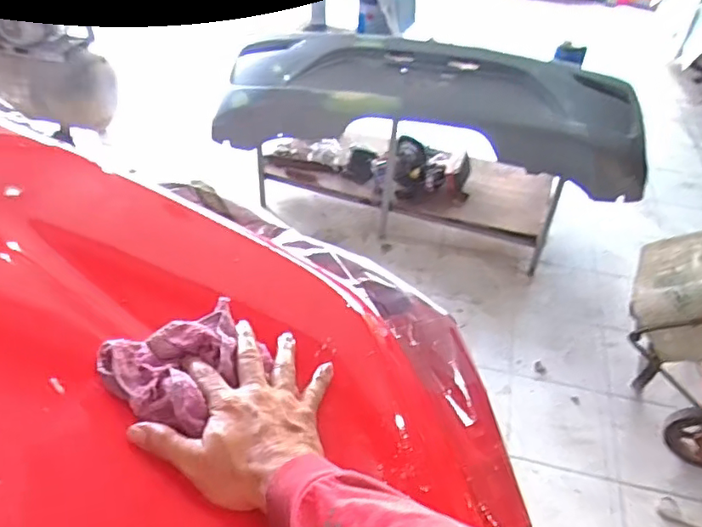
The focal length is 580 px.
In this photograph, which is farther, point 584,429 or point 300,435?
point 584,429

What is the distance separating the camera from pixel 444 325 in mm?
689

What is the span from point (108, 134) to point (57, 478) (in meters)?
2.546

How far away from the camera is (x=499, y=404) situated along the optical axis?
5.591ft

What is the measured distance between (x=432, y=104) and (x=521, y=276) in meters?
0.678

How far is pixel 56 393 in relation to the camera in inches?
19.27

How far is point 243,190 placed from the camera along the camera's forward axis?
2.319m

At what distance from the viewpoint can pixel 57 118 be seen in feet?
8.017

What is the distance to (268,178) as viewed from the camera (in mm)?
2298

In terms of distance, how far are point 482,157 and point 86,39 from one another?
167.1 cm

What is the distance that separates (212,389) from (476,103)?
5.569ft

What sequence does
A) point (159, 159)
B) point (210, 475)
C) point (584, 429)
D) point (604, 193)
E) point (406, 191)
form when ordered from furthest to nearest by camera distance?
point (159, 159) → point (406, 191) → point (604, 193) → point (584, 429) → point (210, 475)

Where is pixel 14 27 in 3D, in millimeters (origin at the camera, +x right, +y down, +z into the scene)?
(-1274, -894, 2209)

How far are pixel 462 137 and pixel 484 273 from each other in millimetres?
625

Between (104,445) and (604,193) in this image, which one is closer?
(104,445)

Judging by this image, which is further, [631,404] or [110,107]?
[110,107]

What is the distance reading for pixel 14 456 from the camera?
43.9 cm

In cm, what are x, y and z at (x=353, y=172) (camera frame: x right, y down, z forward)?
(1.1, -34.6, 222.8)

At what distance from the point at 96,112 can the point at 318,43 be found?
3.531 ft

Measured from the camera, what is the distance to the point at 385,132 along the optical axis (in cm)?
220.9

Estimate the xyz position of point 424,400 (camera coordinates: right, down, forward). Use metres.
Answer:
(0.075, 0.141, 0.598)

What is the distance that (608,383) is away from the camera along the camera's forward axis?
1753mm

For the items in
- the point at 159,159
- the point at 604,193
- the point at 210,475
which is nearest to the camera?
the point at 210,475
